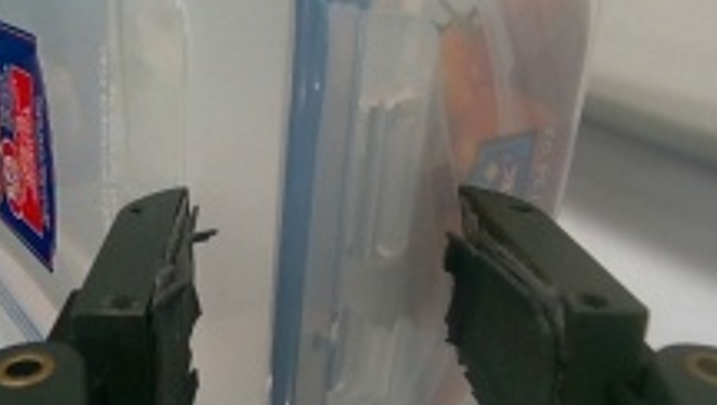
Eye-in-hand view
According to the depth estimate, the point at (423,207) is 10.0 cm from the camera.
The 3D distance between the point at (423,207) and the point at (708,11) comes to 23.7 cm.
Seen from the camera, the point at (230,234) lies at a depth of 11.2 cm.
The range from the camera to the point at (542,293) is 8.0 cm.
